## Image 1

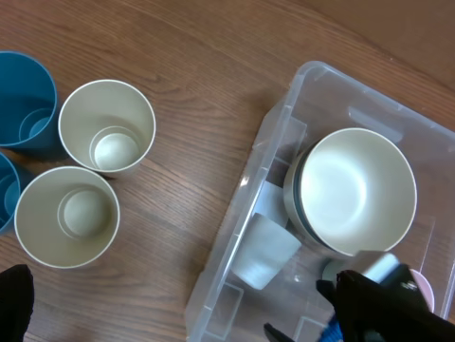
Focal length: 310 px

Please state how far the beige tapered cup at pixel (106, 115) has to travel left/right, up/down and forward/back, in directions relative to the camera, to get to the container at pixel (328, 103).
Right by 29.8 cm, up by 2.4 cm, forward by 4.1 cm
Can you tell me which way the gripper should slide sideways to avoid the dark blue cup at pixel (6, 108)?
Right
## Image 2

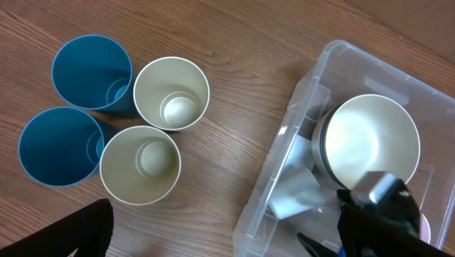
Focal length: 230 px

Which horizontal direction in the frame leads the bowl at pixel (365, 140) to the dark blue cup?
Left
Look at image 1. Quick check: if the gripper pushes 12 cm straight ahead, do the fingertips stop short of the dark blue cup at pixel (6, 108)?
Yes
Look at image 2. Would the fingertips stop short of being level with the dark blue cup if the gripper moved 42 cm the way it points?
No
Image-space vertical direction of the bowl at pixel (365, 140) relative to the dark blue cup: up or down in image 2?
Down
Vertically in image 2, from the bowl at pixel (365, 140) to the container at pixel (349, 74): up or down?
Up
